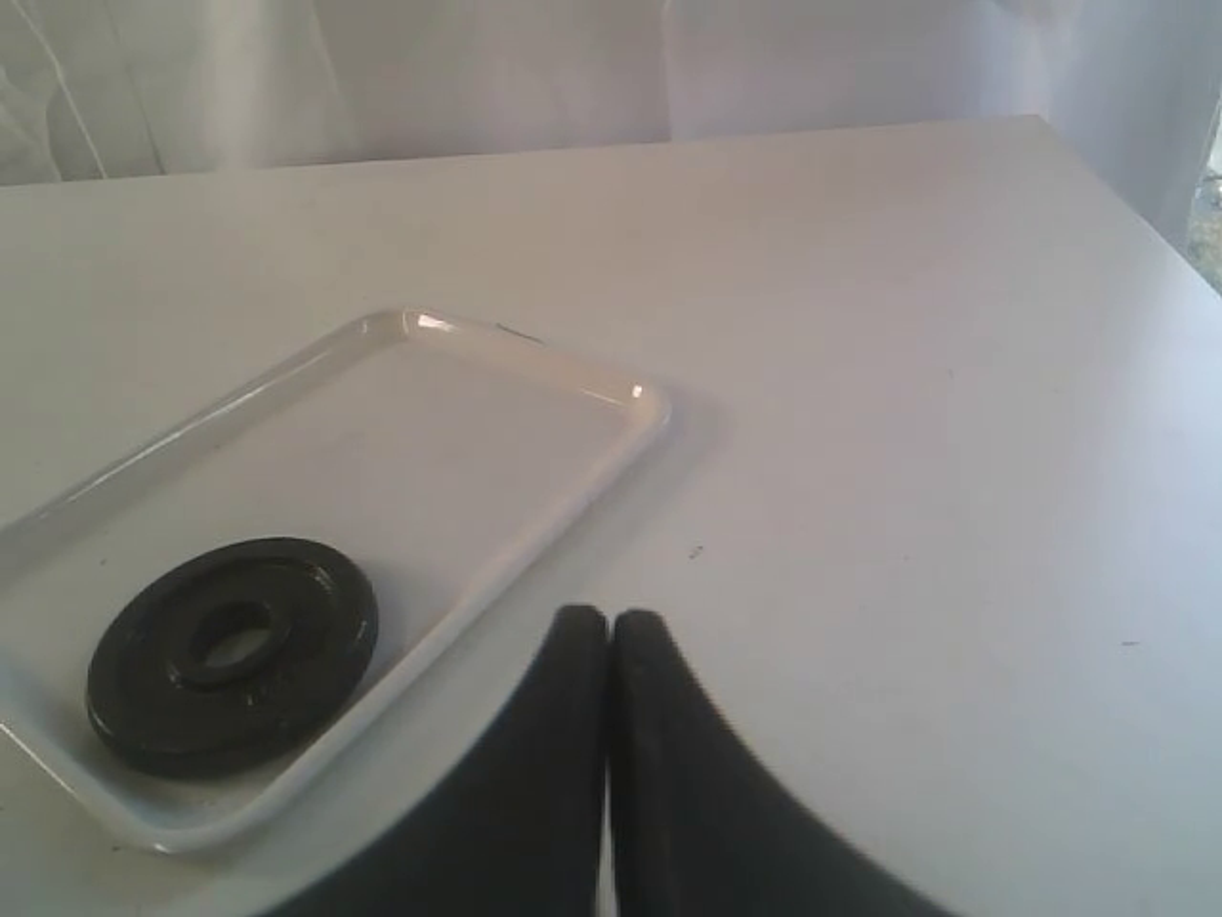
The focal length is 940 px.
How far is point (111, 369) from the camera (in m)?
0.54
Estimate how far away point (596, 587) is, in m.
0.36
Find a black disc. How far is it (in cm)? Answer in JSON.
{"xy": [184, 702], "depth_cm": 31.0}
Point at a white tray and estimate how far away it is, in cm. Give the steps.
Pixel: (434, 447)
Edge pixels: (44, 768), (486, 326)
Span in pixels = sqrt((486 - 44)^2 + (768 - 326)^2) = 625 px
Actual span: about 28.8 cm
Depth = focal length * actual span / span in pixels = 940 * 28.8 / 625 = 43.3 cm
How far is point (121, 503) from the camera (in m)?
0.43
